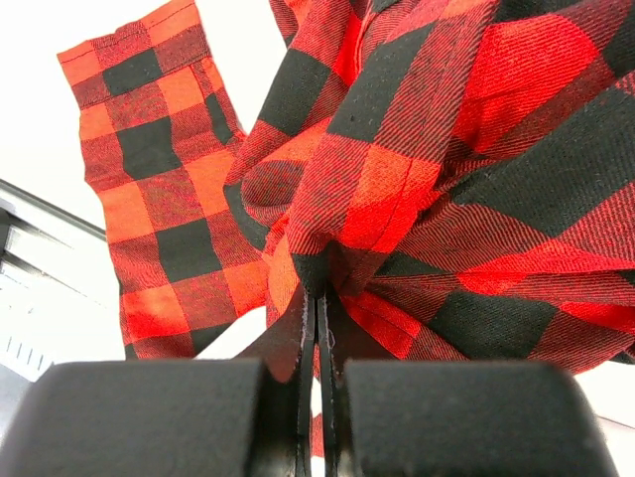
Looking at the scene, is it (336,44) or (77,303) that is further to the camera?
(77,303)

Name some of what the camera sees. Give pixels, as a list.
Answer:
- plaid shirt (447, 149)

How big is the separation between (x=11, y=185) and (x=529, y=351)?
360 mm

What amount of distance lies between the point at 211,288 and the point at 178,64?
149 mm

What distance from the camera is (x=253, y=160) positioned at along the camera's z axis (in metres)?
0.219

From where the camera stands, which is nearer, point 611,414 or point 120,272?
point 611,414

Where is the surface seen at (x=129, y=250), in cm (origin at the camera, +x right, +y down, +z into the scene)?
(-13.4, 0.6, 27.0)

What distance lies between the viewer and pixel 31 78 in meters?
0.281

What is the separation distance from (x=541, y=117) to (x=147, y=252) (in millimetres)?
244

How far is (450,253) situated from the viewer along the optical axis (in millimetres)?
124

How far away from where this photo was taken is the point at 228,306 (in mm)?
259

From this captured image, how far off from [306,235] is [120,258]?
21.1cm

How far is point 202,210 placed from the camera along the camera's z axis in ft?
0.847

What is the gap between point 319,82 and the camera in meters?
0.208

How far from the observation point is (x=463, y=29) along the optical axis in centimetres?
10.2

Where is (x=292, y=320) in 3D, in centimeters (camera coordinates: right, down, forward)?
(-0.8, 2.1, 10.5)

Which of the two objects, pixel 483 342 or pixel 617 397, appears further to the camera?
pixel 617 397

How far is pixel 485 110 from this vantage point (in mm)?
121
